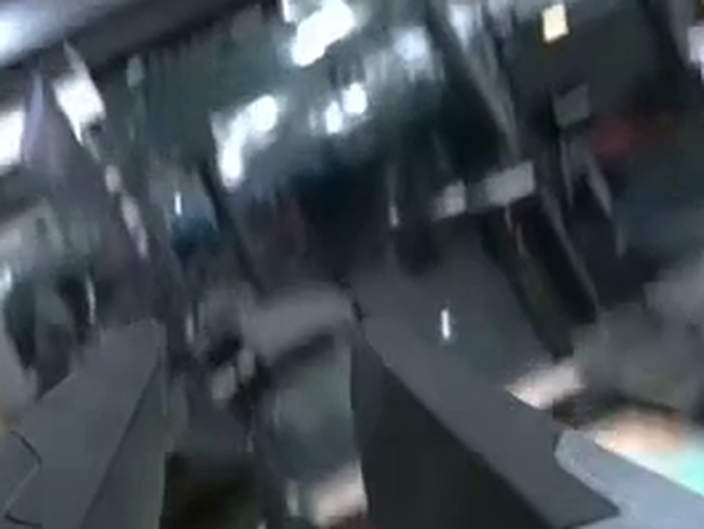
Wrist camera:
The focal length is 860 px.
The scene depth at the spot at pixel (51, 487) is 0.2ft.
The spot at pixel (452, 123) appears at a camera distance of 12.3ft.
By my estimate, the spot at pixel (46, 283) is 11.4ft from the camera.
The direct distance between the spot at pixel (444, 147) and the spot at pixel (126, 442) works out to 12.3ft.
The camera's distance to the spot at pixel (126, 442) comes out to 0.2ft.
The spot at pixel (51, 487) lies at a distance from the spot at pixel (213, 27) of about 12.3ft.
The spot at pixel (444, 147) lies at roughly 12.3ft from the camera.
